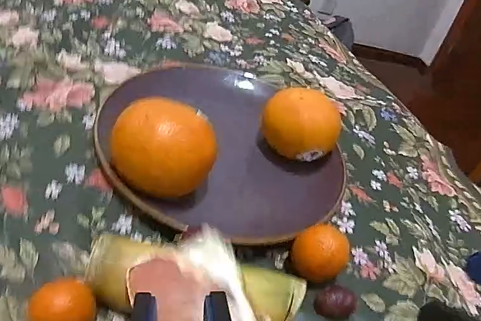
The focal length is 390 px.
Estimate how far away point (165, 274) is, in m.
0.164
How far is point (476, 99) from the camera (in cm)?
166.2
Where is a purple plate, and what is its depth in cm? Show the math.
Pixel: (258, 198)
Opposite edges: (95, 124), (345, 181)
Size in the image = √((345 - 95)² + (181 - 124)²) = 256 px
Actual size ≈ 19.3 cm
Depth = focal length × actual size / size in the image = 390 × 19.3 / 256 = 29.4 cm
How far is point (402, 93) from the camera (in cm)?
180.8
